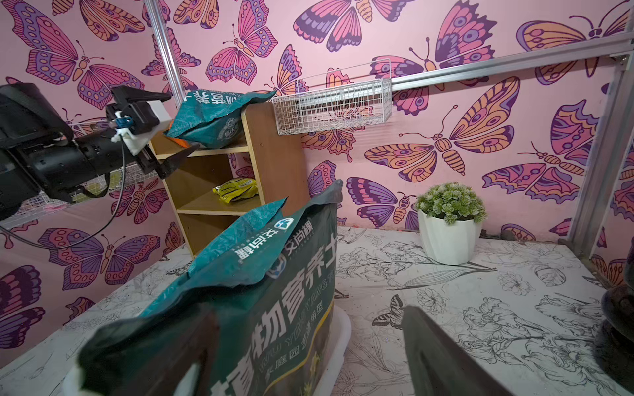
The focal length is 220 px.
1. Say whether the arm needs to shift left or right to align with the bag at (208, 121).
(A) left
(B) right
A
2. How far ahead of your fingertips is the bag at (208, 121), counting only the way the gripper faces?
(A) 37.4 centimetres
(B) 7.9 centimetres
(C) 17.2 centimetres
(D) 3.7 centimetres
A
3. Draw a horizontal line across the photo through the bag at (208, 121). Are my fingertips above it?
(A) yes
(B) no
B
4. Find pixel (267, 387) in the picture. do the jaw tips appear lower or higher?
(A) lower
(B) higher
B
